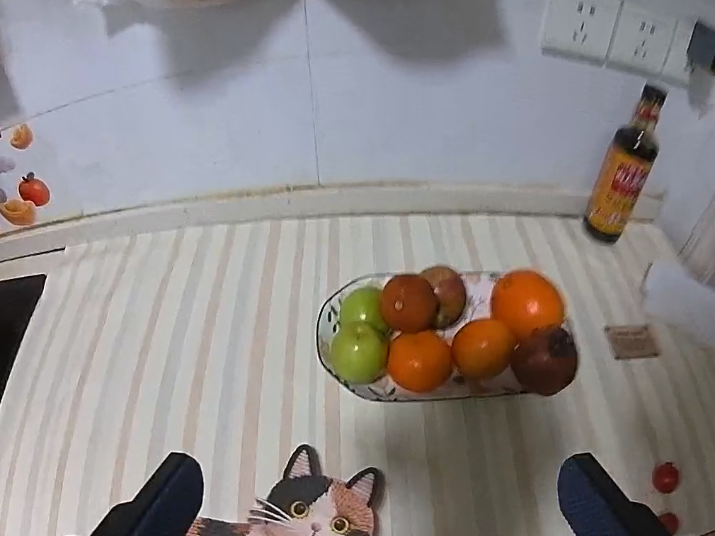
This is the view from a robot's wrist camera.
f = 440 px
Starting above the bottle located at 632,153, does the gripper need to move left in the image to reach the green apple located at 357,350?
yes

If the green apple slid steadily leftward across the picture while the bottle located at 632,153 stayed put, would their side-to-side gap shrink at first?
no

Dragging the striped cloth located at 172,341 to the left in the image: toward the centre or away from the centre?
away from the centre

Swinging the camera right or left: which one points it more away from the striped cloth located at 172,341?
right

